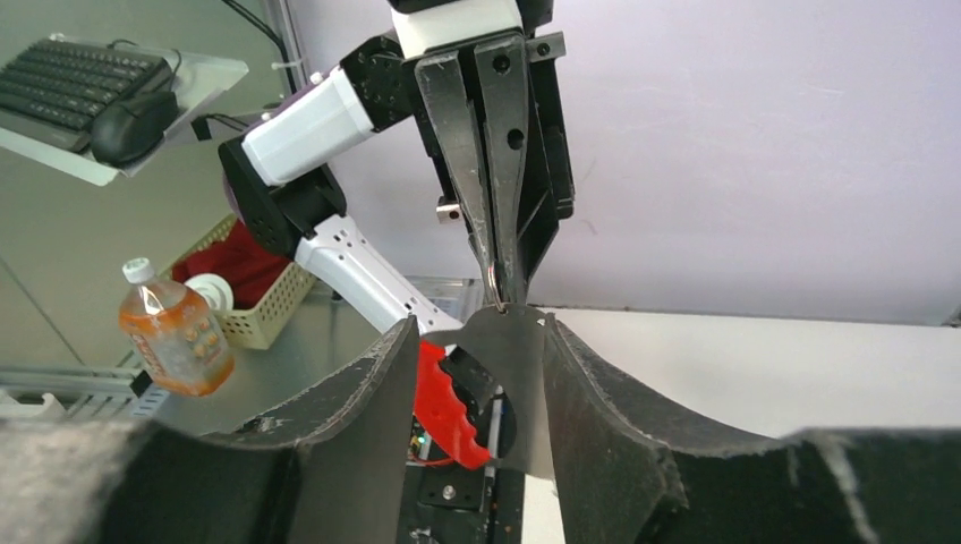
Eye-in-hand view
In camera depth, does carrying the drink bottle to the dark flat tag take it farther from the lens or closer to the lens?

closer

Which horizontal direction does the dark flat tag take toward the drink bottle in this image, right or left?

left

